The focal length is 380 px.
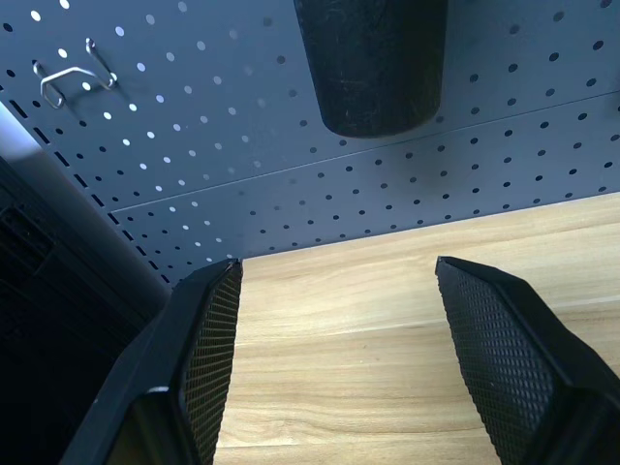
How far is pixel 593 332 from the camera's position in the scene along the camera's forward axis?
244mm

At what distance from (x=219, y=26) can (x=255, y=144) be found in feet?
0.313

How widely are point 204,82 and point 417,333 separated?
24.9cm

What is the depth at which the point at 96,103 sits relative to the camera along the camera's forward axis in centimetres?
30.9

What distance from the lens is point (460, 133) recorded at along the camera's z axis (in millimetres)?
297

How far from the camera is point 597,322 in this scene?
0.248m

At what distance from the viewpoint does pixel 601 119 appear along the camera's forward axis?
0.274 m

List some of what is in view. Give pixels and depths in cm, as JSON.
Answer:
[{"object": "black cup", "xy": [373, 57], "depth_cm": 17.0}]

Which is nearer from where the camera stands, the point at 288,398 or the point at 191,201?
the point at 288,398

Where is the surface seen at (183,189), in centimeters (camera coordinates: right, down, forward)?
(-12.3, -4.4, 37.0)

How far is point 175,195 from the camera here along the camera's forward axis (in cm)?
37.8

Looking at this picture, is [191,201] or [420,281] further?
[191,201]

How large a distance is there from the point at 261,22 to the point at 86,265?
36.5cm

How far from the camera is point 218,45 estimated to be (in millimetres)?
267

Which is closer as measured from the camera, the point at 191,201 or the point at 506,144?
the point at 506,144

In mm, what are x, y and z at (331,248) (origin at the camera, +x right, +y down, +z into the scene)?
(21, 14, 386)

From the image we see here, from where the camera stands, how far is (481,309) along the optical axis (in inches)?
3.15

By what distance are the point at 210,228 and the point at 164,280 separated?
0.135 m
